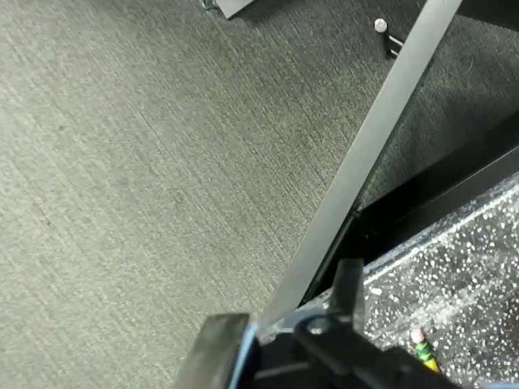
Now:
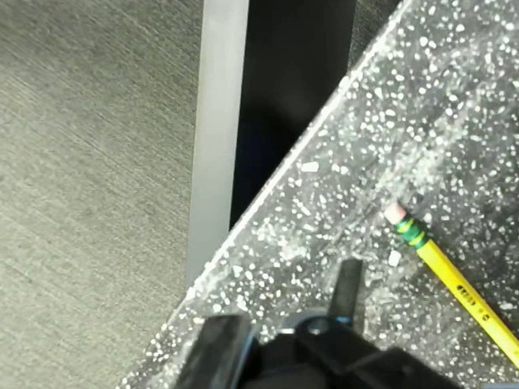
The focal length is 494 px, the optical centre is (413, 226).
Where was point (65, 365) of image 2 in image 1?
[46, 308]
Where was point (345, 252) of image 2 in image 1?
hidden
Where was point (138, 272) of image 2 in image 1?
[146, 247]
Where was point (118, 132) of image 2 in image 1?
[177, 124]
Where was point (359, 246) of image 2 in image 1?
hidden
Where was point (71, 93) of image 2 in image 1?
[151, 80]
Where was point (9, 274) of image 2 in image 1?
[32, 211]
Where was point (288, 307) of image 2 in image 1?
hidden
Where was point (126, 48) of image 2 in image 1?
[213, 59]
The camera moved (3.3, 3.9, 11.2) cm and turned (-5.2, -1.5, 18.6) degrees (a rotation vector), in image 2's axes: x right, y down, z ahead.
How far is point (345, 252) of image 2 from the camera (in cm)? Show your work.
Same point in image 1: hidden, so can't triangulate
Depth by eye ≈ 19.2 cm
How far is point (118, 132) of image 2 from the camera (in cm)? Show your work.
Same point in image 1: (177, 124)
Lens distortion: small
Corrected for the turn = (177, 124) rotated by (5.2, 1.5, -18.6) degrees = (162, 158)
Disparity in x = 162 - 118 = 44 px
Pixels from centre = 162 - 413 = -251 px
Depth = (focal length * move right - pixels from centre * move ahead) / disparity = (494 * 3.3 - (-251) * 11.2) / 44 = (1630.2 - (-2811.2)) / 44 = 4441.4 / 44 = 100.9 cm
